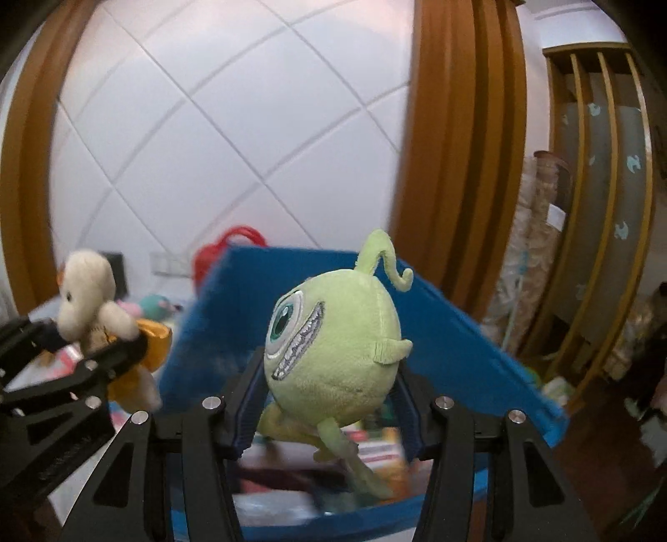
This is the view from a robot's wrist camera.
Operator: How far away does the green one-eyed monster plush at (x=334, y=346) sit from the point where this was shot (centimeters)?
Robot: About 8.5 centimeters.
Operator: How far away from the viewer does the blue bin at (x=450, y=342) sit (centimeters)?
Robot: Depth: 35.9 centimeters.
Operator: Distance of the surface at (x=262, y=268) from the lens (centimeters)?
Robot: Around 58.9 centimeters.
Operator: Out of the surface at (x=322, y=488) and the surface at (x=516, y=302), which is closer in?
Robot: The surface at (x=322, y=488) is the nearer one.
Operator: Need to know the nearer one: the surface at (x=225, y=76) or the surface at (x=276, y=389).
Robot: The surface at (x=276, y=389) is nearer.
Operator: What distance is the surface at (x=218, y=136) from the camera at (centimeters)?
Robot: 66.0 centimeters from the camera.
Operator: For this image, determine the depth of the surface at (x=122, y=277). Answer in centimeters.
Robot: About 75.2 centimeters.
